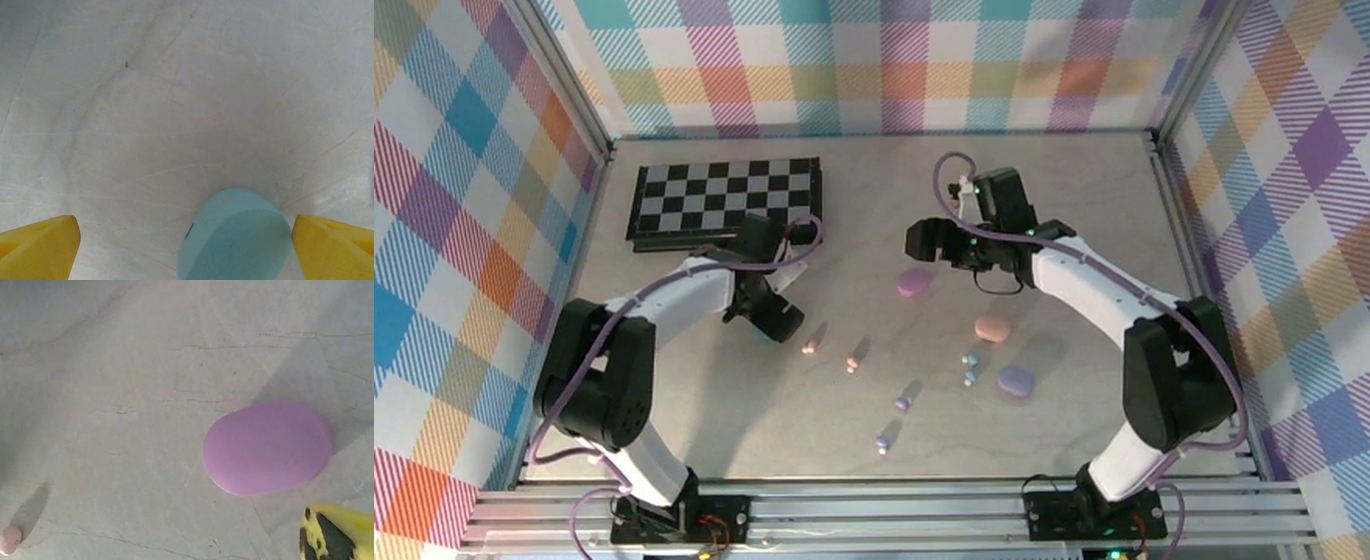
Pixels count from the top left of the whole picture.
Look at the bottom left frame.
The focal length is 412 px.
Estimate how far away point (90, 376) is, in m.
0.291
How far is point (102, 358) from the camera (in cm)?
28.7
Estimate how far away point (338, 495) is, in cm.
19.2
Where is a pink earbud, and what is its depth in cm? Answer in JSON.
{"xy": [7, 539], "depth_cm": 30.4}
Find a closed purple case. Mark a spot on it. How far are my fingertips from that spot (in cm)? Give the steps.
Where the fingertips would meet: pixel (141, 526), depth: about 9.3 cm
Closed purple case: pixel (267, 445), depth: about 18.9 cm
Forward = object depth - fingertip depth = 18.9 - 9.3 = 9.6 cm
Right of the fingertips: about 6.0 cm
Down from the fingertips: about -0.1 cm
Distance = sqrt(forward^2 + right^2 + down^2) = sqrt(9.6^2 + 6.0^2 + (-0.1)^2) = 11.3 cm
